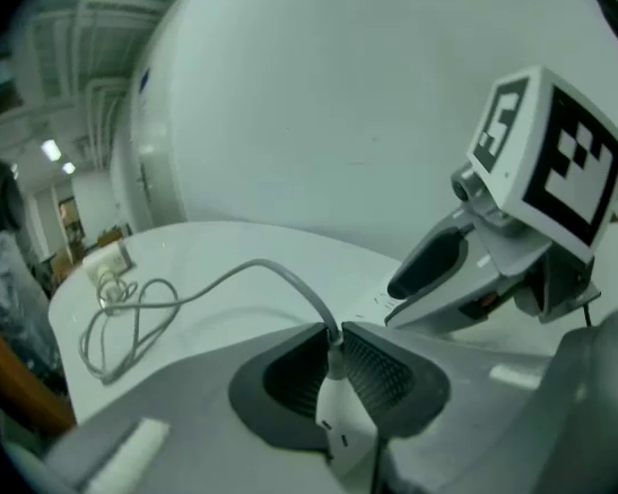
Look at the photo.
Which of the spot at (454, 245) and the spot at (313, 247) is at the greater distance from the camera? spot at (313, 247)
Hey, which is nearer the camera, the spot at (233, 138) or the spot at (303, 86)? spot at (303, 86)
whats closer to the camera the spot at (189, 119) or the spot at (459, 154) spot at (459, 154)
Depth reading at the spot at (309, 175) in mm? 369
